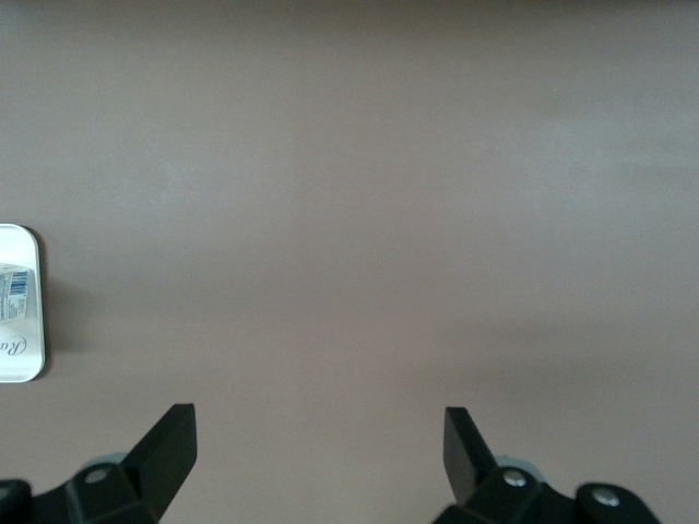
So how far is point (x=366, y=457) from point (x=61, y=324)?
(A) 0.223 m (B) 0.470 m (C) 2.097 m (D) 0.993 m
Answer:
(B)
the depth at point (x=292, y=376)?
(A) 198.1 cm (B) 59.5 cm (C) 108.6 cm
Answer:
(B)
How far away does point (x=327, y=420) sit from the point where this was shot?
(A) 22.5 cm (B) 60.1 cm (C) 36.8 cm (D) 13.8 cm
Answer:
(B)
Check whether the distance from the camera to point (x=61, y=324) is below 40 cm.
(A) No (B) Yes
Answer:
(A)
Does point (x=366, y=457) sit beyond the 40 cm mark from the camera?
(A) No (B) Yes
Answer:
(B)
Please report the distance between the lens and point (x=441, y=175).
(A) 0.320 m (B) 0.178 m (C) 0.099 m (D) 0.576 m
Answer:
(D)
